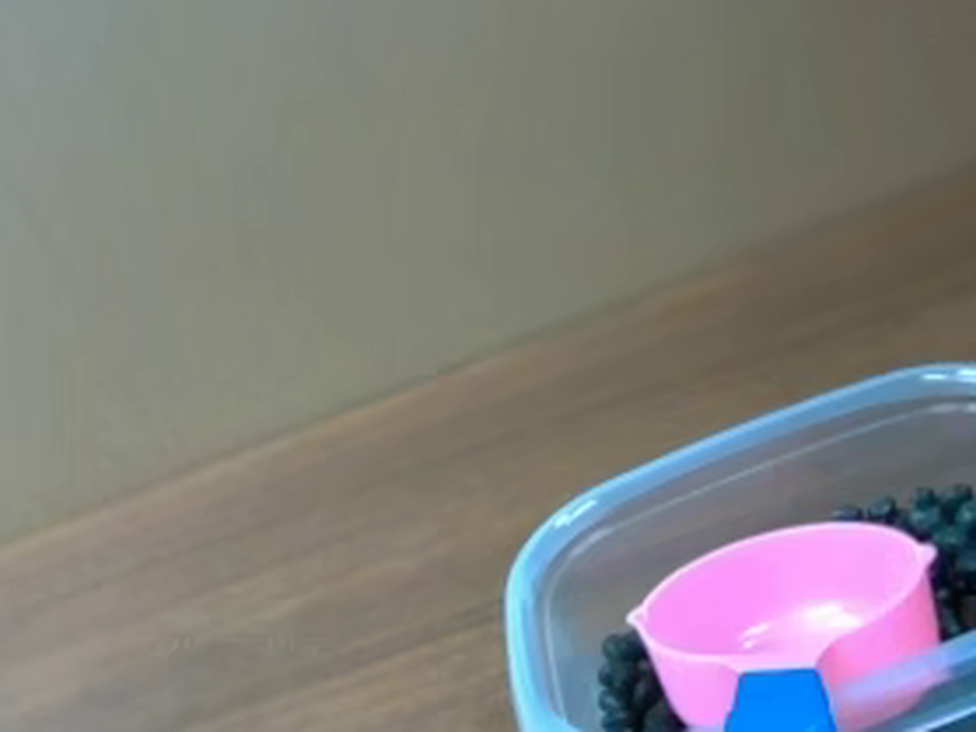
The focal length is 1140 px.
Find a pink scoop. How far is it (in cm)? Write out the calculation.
Position in the image: (802, 597)
Edges: (638, 628), (935, 628)
Size in the image = 935 - 638 = 297 px
True size: about 7.3 cm
Distance = focal length * true size / size in the image = 1140 * 7.3 / 297 = 28.0 cm
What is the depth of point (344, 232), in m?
0.607
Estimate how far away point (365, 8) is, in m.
0.560
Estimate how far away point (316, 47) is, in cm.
56.6
